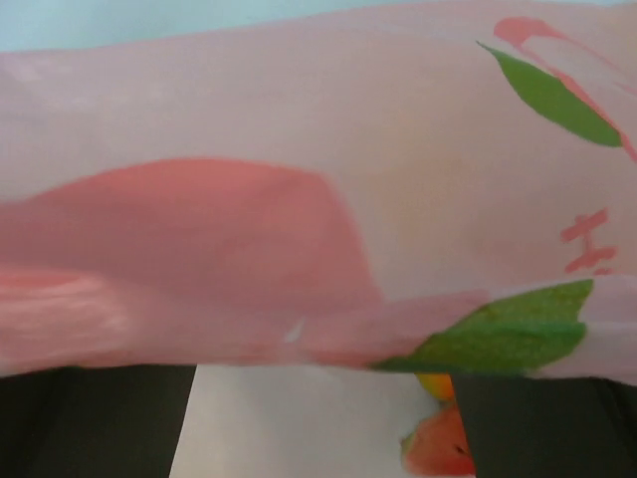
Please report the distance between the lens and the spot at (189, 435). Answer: Estimated at 0.258 meters.
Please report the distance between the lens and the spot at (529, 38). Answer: Estimated at 0.234 meters.
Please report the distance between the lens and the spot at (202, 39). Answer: Estimated at 0.270 meters.
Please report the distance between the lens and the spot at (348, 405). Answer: Estimated at 0.246 meters.
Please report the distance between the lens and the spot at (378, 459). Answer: Estimated at 0.242 meters.
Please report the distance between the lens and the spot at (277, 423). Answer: Estimated at 0.250 meters.
